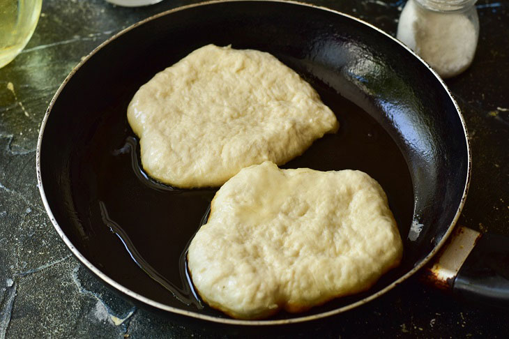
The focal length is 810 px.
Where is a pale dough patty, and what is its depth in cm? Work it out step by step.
Pixel: (292, 239)
Opposite edges: (190, 264), (392, 218)
Span in the image = sqrt((392 - 190)^2 + (264 - 218)^2) = 207 px
Actual span ≈ 12.5 cm
Depth = focal length * actual span / span in the image = 810 * 12.5 / 207 = 48.9 cm
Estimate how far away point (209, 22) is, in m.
0.618
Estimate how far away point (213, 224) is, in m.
0.497
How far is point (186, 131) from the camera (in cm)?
54.7
